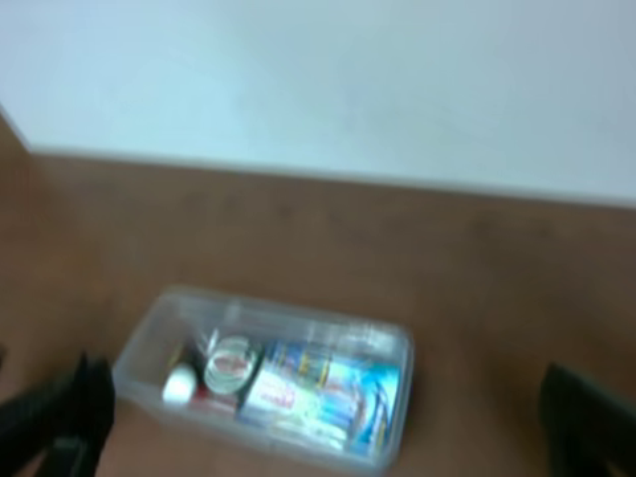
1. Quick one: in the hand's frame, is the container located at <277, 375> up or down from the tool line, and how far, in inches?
down: 11.1
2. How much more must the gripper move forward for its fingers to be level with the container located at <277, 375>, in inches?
12.4
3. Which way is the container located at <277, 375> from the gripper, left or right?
left
